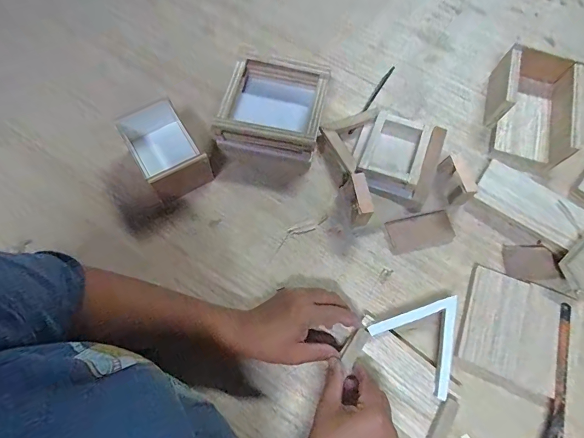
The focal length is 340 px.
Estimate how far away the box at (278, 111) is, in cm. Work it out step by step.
Edge pixels: (222, 99), (321, 117)
Actual span ≈ 14.7 cm
Span in pixels = √((321 − 222)² + (117 − 99)²) = 101 px
Distance = focal length × actual span / span in pixels = 340 × 14.7 / 101 = 49.5 cm
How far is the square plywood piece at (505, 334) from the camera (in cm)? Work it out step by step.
Edge pixels: (536, 284), (511, 392)
Actual span ≈ 14.1 cm
Span in pixels = √((536 − 511)² + (392 − 284)²) = 111 px
Distance = focal length × actual span / span in pixels = 340 × 14.1 / 111 = 43.2 cm
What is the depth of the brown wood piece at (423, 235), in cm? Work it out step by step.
Edge pixels: (386, 238), (451, 224)
Actual span ≈ 9.4 cm
Span in pixels = √((451 − 386)² + (238 − 224)²) = 66 px
Distance = focal length × actual span / span in pixels = 340 × 9.4 / 66 = 48.4 cm
